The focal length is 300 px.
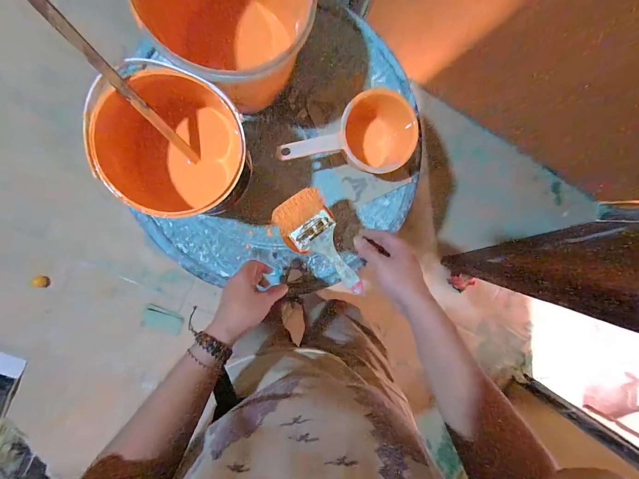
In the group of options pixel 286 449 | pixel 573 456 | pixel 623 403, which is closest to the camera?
pixel 286 449

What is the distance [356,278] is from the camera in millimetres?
460

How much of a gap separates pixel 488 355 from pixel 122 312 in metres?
1.48

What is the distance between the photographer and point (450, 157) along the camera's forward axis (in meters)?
1.24

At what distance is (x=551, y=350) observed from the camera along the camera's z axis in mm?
1694

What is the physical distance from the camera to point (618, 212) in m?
0.90

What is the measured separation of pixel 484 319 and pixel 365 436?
123.3cm

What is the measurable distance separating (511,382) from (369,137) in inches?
51.69

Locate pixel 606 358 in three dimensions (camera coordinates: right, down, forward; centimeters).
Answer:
(142.7, 59.1, 147.2)

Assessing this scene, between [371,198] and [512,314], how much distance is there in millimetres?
1111

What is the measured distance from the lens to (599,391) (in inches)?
59.77

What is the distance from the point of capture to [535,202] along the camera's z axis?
115.7 centimetres

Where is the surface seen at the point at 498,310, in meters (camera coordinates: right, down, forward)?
(0.786, 0.310, 1.301)

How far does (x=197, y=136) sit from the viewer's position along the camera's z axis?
46.2 centimetres

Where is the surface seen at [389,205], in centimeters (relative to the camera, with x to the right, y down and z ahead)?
(14.2, -6.9, 60.2)

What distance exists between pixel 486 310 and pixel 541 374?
0.88 m

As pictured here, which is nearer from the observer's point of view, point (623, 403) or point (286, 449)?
point (286, 449)

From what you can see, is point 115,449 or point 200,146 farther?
point 200,146

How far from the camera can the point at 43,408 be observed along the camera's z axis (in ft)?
3.43

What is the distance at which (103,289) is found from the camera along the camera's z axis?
1059 millimetres

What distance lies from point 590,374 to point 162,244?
2094 mm

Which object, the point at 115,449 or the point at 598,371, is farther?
the point at 598,371

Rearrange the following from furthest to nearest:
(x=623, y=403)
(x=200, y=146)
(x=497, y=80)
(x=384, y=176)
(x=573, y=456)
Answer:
(x=623, y=403) > (x=573, y=456) > (x=497, y=80) > (x=384, y=176) > (x=200, y=146)
